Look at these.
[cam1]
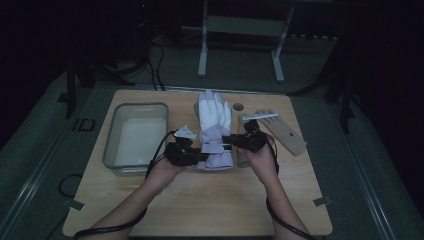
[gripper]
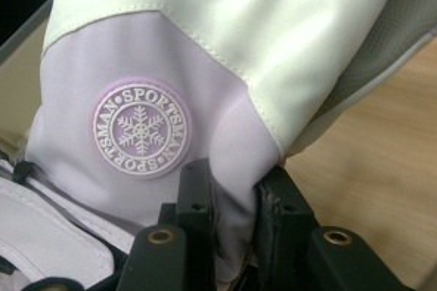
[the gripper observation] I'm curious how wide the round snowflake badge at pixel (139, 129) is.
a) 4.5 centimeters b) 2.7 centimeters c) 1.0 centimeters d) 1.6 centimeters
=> b
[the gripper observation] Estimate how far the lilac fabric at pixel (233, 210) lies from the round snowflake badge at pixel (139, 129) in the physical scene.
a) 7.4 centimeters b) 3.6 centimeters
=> b
